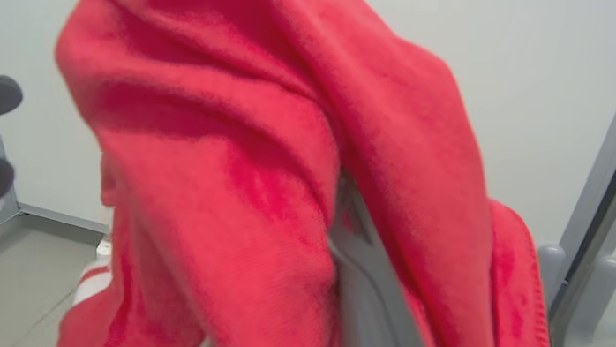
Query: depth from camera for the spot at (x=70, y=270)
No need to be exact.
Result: 83 centimetres
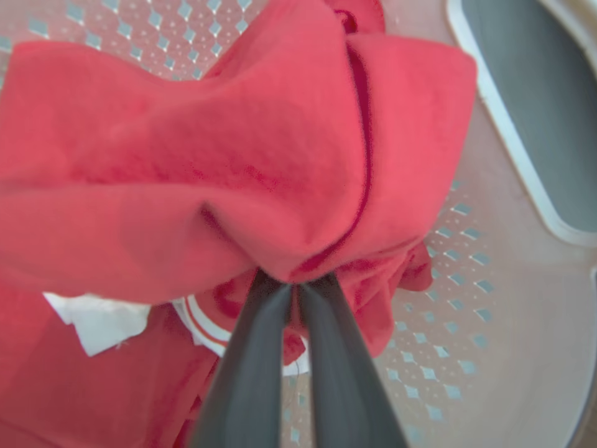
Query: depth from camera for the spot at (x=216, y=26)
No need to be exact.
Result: 14 centimetres
